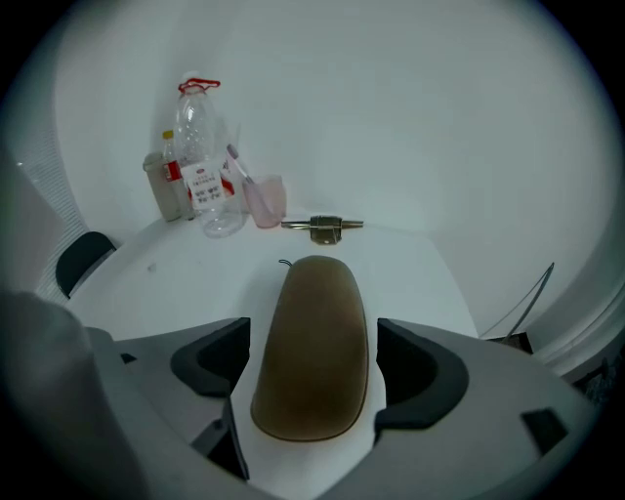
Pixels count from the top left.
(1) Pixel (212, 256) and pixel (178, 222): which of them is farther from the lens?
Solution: Pixel (178, 222)
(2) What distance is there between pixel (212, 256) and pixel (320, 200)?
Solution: Approximately 25.9 centimetres
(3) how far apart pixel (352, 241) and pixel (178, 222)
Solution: Approximately 51.5 centimetres
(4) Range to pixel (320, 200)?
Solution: Approximately 32.2 centimetres
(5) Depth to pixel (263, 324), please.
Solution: Approximately 17.3 centimetres
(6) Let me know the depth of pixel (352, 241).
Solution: Approximately 28.8 centimetres
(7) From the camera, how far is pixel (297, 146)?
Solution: Approximately 26.4 centimetres
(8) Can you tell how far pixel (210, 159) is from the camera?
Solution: Approximately 24.6 centimetres
